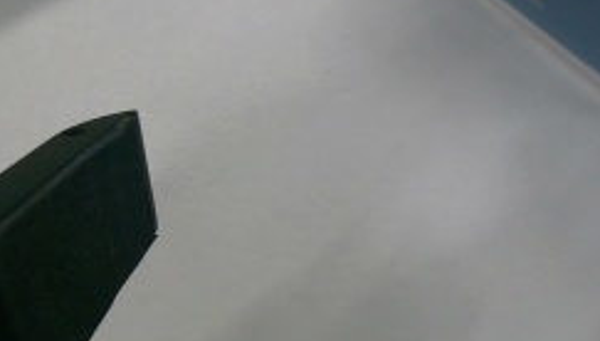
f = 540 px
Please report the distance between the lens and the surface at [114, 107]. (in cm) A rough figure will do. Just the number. 17
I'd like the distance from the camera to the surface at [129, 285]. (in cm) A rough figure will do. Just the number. 14
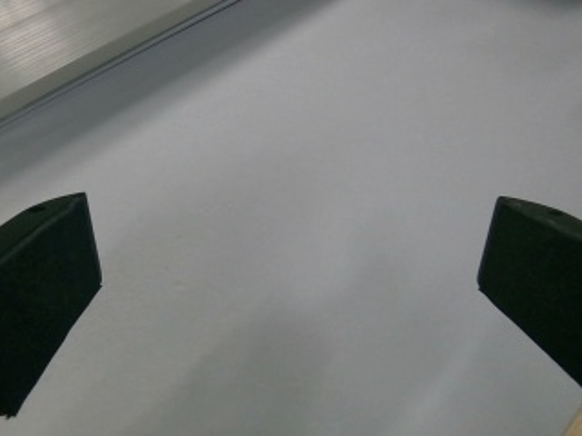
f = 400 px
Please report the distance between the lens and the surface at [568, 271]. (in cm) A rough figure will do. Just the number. 7
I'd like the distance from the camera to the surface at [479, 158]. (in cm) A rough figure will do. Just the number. 19
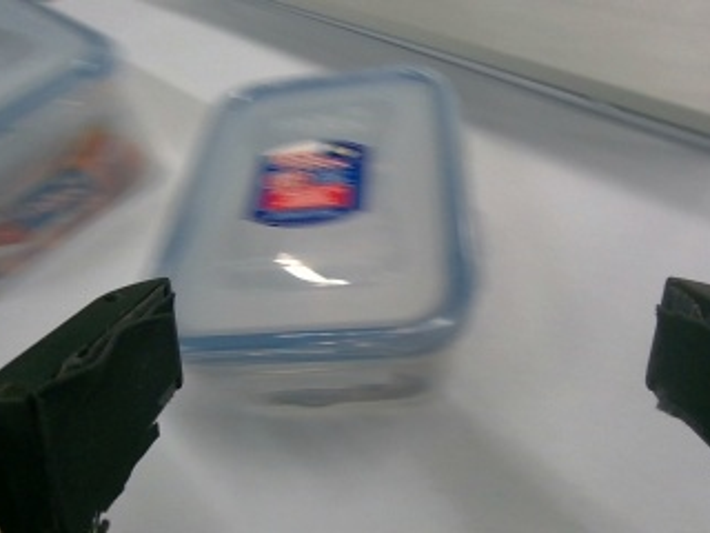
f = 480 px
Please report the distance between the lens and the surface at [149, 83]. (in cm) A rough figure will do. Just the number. 32
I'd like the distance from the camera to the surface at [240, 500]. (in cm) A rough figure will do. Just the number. 15
